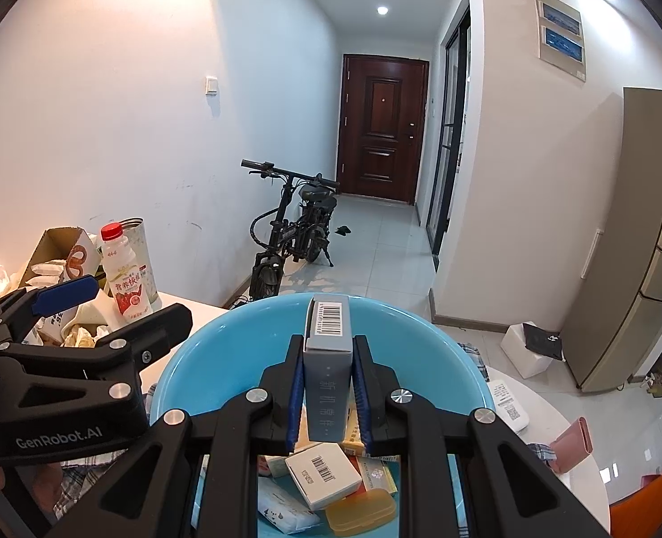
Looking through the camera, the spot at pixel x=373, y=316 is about 0.32 meters away.
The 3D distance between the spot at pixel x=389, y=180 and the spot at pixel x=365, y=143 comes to 0.62 meters.
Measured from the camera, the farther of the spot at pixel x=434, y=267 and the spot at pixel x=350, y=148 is the spot at pixel x=350, y=148.
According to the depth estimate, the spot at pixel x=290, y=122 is 1.96 meters from the camera.
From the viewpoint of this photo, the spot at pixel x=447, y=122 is 2.20 meters away.
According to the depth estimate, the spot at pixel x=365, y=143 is 3.51 meters from the camera.
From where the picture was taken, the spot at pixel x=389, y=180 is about 3.68 meters away.
